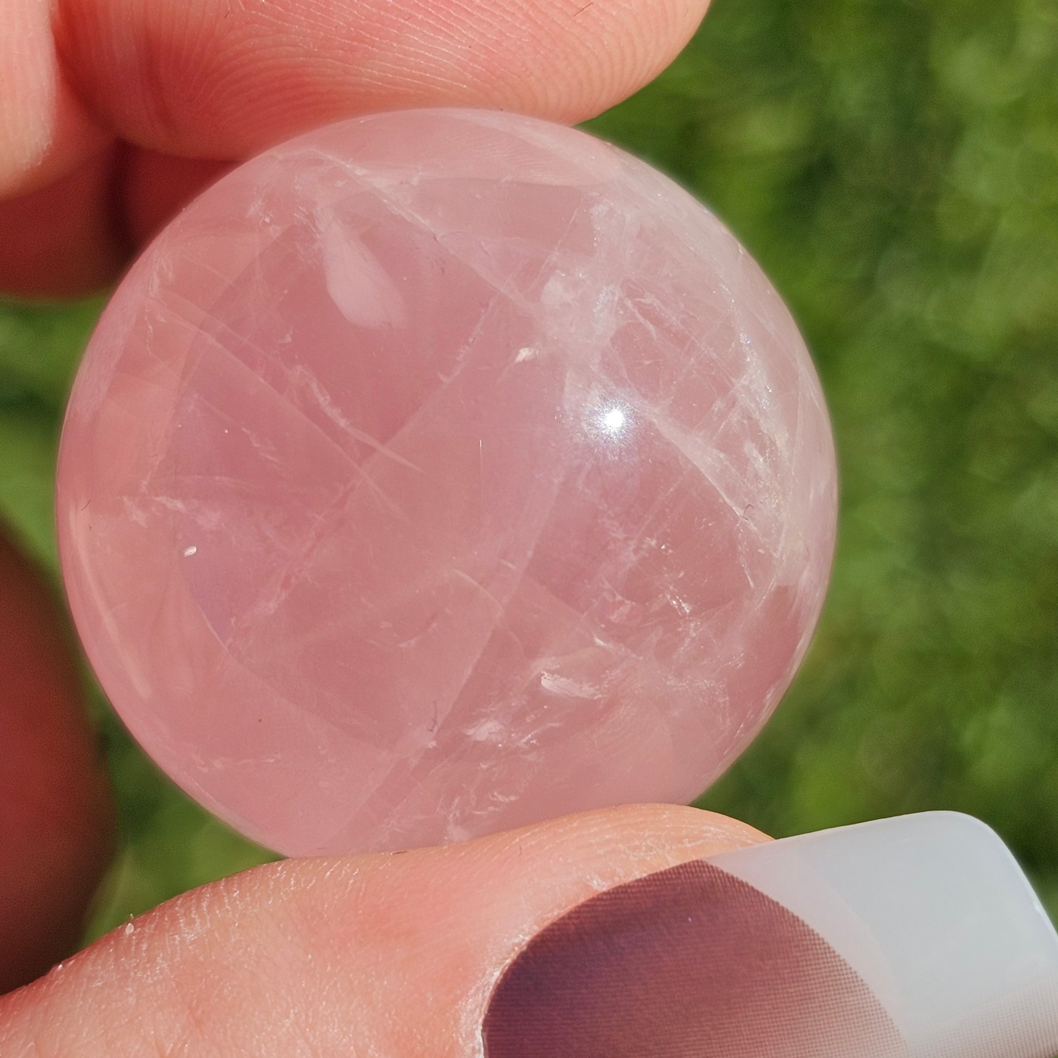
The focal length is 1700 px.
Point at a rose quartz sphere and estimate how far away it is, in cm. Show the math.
Pixel: (445, 486)
Endpoints: (63, 560), (825, 411)
Span in pixels = √((825 - 63)² + (560 - 411)²) = 776 px
True span ≈ 3.0 cm
Depth = focal length × true span / span in pixels = 1700 × 3.0 / 776 = 6.6 cm
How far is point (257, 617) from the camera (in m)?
0.06
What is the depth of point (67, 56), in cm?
8.2
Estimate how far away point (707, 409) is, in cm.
6.6
